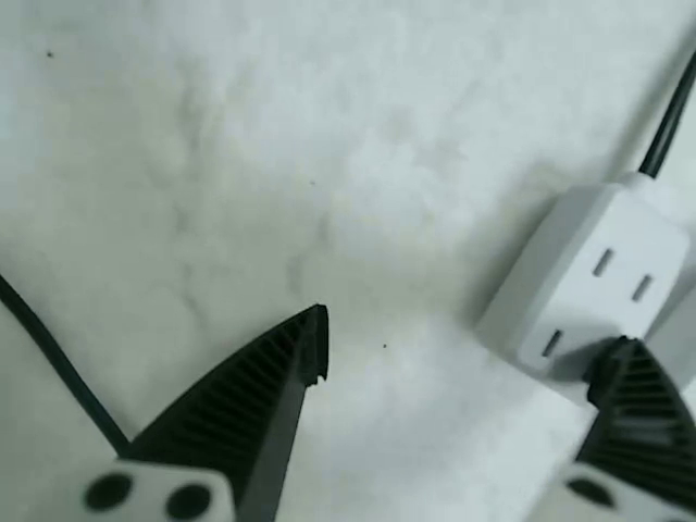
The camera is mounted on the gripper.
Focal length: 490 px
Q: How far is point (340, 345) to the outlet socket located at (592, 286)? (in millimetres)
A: They're about 65 millimetres apart.
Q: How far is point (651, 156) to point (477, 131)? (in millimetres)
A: They're about 45 millimetres apart.
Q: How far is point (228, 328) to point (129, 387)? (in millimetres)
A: They're about 33 millimetres apart.
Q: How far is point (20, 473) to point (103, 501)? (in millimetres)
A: They're about 98 millimetres apart.
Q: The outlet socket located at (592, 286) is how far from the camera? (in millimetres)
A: Roughly 116 millimetres from the viewpoint.
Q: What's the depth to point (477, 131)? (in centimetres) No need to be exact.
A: It's roughly 13 centimetres from the lens.
